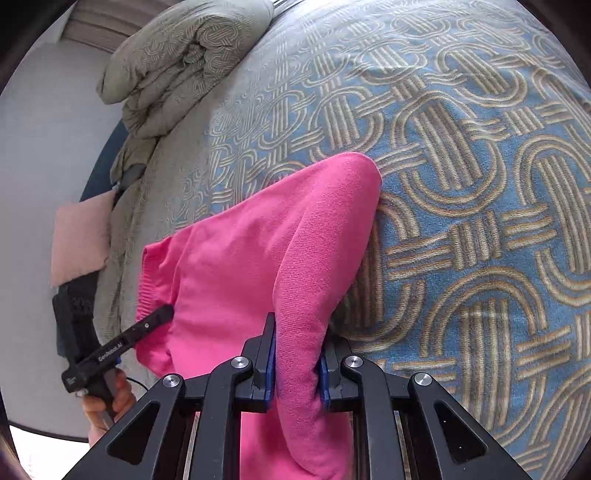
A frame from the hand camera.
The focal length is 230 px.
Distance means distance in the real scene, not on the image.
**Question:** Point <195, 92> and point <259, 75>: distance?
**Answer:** about 0.378 metres

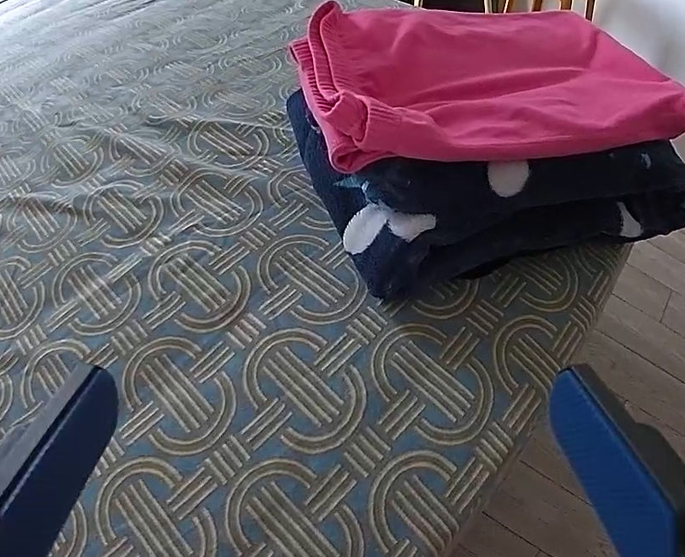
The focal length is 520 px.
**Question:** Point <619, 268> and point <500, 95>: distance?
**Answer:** about 0.180 metres

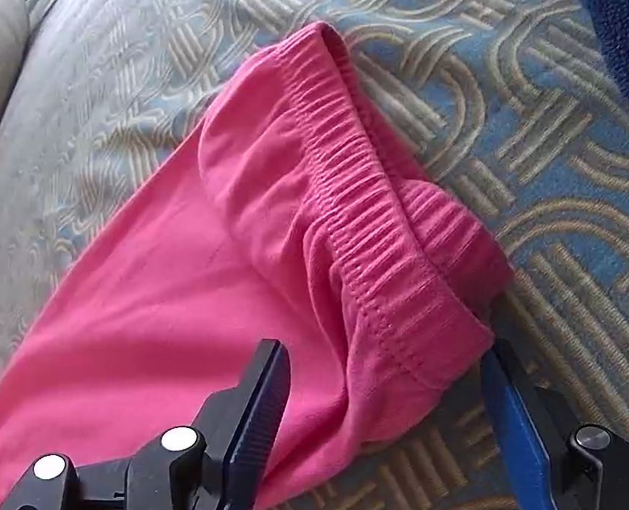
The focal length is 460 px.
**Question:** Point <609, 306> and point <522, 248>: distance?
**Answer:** about 0.031 metres

